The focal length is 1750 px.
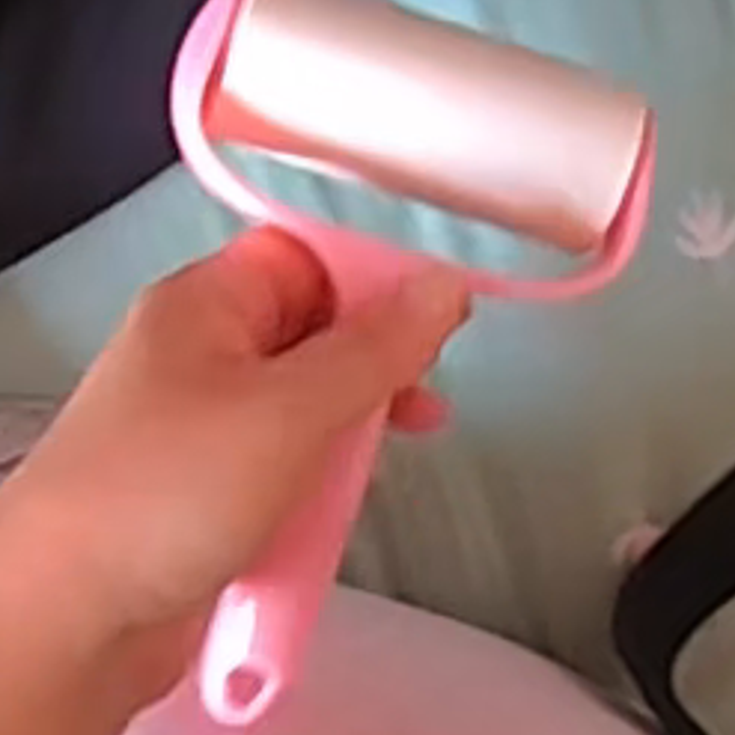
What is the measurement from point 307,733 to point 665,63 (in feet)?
0.735

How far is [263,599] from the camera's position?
0.421 metres

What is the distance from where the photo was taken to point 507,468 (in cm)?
53.7

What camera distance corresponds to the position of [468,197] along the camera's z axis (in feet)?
1.389

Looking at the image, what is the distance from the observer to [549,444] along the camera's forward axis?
21.08 inches

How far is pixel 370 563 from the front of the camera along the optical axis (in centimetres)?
54.6

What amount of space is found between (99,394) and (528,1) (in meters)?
0.216

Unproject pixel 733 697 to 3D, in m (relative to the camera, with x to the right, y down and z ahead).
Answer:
(0.111, 0.100, 0.541)

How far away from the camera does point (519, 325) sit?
52.5 cm

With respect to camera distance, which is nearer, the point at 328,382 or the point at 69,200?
the point at 328,382

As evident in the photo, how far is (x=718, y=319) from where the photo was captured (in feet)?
1.740

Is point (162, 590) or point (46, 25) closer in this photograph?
point (162, 590)

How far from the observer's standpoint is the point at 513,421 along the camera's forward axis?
21.01 inches

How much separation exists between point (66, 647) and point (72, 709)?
13mm

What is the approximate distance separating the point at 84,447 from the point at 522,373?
0.203 m

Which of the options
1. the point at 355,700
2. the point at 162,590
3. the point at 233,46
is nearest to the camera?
the point at 162,590

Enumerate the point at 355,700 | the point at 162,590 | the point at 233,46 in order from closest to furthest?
1. the point at 162,590
2. the point at 233,46
3. the point at 355,700

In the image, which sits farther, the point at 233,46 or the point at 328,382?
the point at 233,46

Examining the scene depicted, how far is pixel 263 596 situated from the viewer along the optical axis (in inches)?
16.55

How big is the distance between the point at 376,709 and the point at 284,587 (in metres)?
0.072

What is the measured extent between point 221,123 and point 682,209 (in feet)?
0.566

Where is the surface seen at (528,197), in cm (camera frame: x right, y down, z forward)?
(3.8, -4.1, 42.1)

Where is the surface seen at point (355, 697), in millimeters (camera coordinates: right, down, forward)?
(-3, 89, 475)
